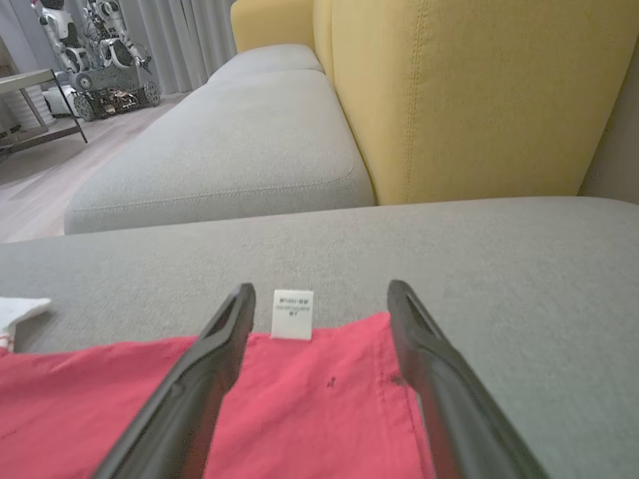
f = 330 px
Could you tell me the width of the small white care tag at (x=293, y=315)?
1) 0.052 m 2) 0.026 m
2)
How far off is the small white care tag at (x=293, y=315) from whoever took this picture?
1) 0.339 m 2) 0.538 m 3) 0.213 m
3)
